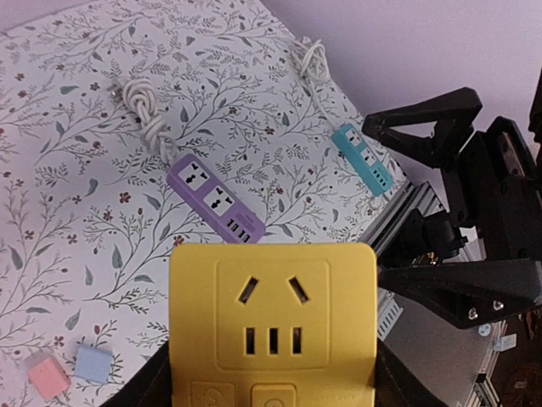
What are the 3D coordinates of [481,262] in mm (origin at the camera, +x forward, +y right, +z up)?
(111, 92, -26)

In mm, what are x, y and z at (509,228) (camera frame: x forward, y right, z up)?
(131, 129, -14)

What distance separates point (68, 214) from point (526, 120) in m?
0.837

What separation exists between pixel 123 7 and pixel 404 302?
0.830m

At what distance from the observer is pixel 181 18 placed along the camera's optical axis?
1.782 feet

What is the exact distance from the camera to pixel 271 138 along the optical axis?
53.5cm

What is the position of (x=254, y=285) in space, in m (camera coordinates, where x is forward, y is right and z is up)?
(0.081, -0.004, -0.022)

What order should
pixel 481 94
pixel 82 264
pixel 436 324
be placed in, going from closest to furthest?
1. pixel 82 264
2. pixel 481 94
3. pixel 436 324

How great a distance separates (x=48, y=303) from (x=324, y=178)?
49.0 cm

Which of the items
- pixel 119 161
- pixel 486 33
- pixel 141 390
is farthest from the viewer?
pixel 486 33

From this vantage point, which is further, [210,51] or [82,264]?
[210,51]

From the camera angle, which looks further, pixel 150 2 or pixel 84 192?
pixel 150 2

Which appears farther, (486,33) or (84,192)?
(486,33)

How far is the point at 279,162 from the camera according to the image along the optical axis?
0.526 metres

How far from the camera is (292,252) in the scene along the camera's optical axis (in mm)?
82

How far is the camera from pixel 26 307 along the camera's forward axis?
281 mm

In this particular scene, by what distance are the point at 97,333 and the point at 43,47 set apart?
477mm

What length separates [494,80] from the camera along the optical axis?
0.478m

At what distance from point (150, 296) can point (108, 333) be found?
0.246 ft

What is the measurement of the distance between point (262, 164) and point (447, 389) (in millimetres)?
645

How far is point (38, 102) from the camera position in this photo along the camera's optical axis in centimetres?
36.3

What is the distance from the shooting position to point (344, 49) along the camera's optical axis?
0.688m

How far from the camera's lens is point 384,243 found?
0.572m
